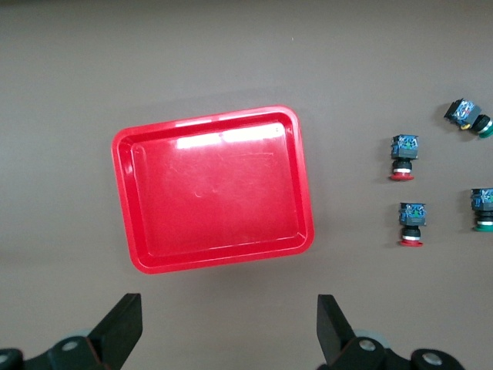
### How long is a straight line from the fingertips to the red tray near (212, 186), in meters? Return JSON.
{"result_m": 0.393}

